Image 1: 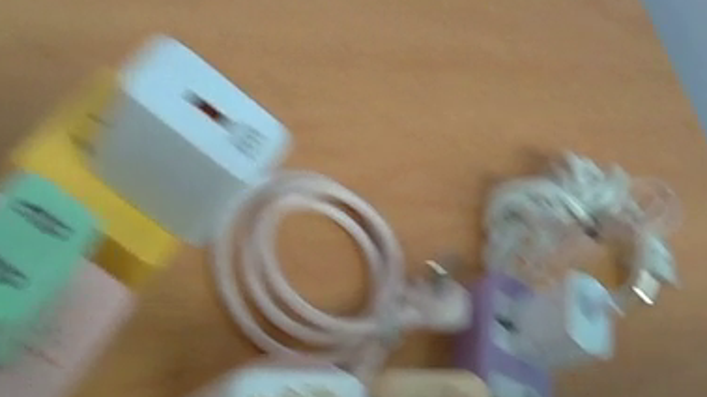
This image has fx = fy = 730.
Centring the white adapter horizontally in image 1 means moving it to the right.
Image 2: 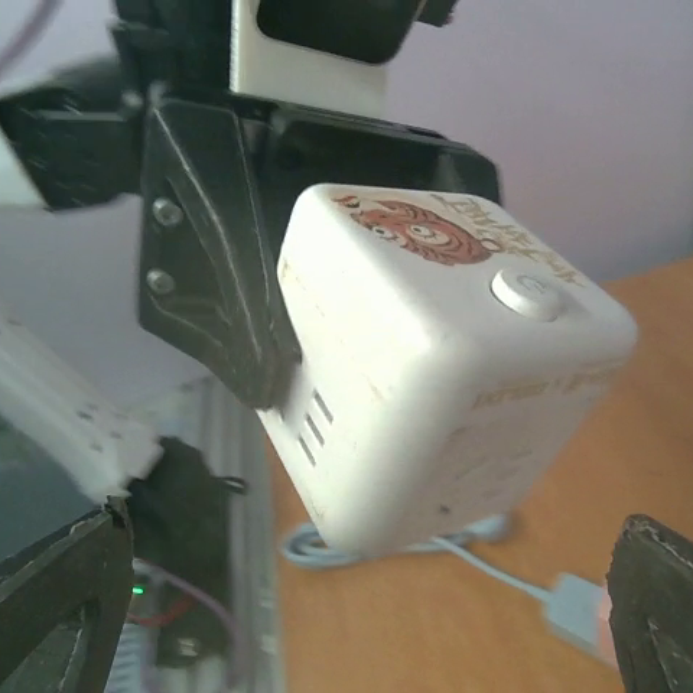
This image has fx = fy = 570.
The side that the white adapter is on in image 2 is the right.
